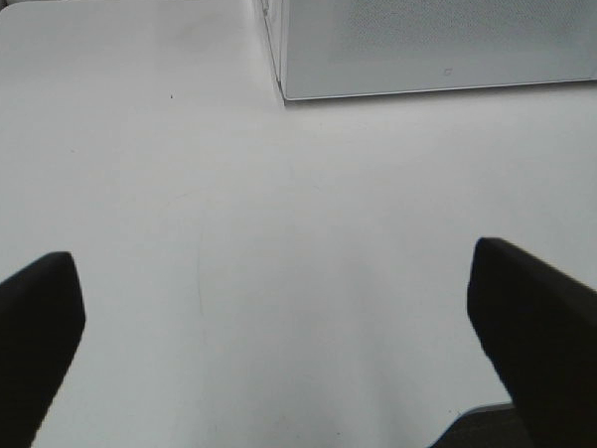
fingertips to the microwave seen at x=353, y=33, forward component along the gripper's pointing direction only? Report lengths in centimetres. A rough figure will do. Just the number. 39
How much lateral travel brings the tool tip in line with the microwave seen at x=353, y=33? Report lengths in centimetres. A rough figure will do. right 8
